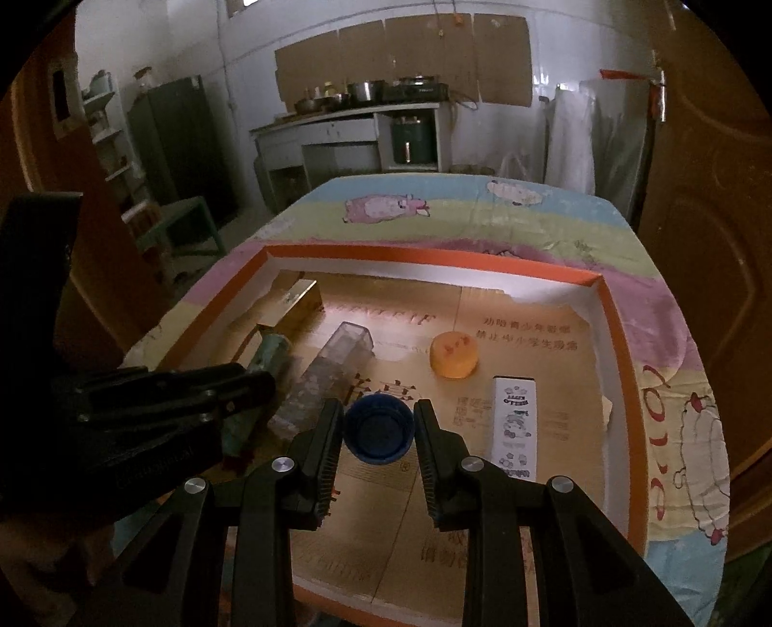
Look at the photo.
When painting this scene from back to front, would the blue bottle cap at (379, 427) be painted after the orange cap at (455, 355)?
Yes
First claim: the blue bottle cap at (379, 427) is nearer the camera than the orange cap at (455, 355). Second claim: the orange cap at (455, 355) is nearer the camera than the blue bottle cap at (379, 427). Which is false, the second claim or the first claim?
The second claim
